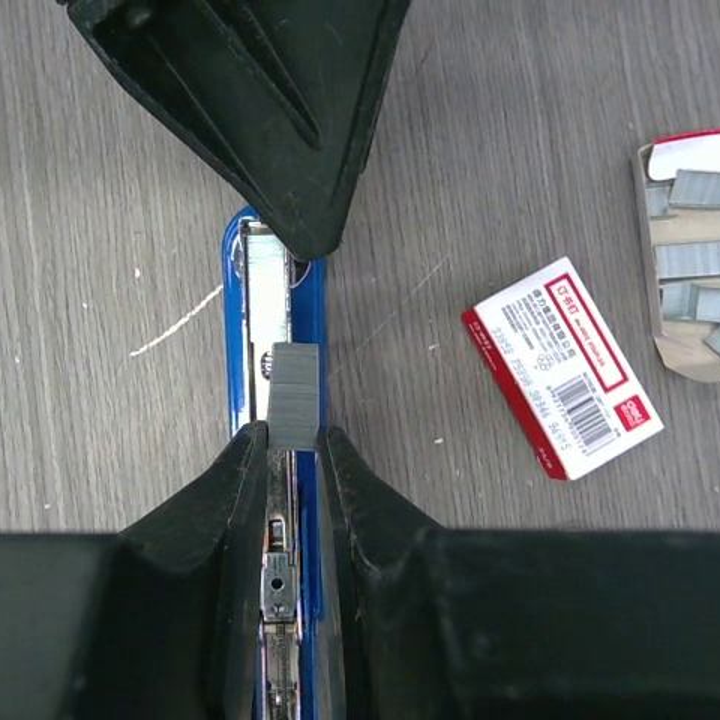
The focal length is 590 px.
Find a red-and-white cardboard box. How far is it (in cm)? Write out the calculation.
Pixel: (576, 398)
Edge pixels: (515, 285), (609, 457)
Apparent span = √((609 - 515)² + (457 - 285)²) = 196 px
True span ≈ 6.6 cm
Distance = focal length × true span / apparent span = 590 × 6.6 / 196 = 19.9 cm
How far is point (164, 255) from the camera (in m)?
0.220
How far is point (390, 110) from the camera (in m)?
0.220
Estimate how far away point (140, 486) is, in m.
0.218
